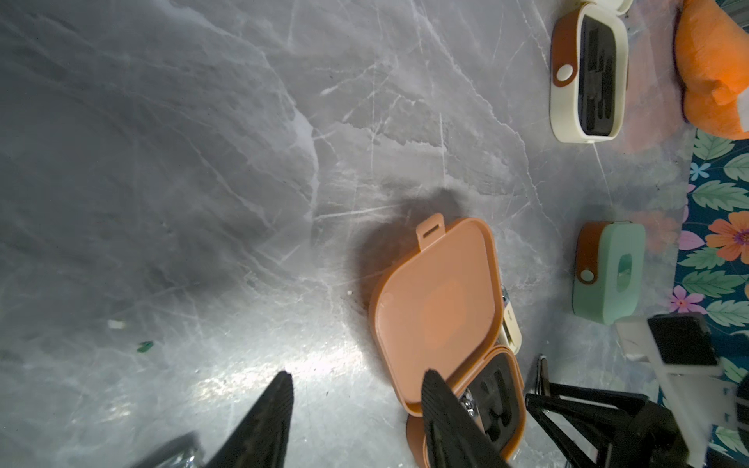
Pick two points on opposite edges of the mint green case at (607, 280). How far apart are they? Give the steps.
Physical size ≈ 10.4 cm
Opposite edges: (603, 323), (613, 222)
Size in pixels = √((613 − 603)² + (323 − 222)²) = 101 px
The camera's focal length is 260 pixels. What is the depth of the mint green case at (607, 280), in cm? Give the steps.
Distance from the camera = focal length × physical size / size in pixels = 260 × 10.4 / 101 = 26.8 cm
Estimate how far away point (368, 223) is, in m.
0.160
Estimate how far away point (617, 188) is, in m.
0.337
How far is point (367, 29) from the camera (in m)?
0.149
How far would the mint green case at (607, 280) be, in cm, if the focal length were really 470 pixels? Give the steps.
Distance from the camera = focal length × physical size / size in pixels = 470 × 10.4 / 101 = 48.4 cm
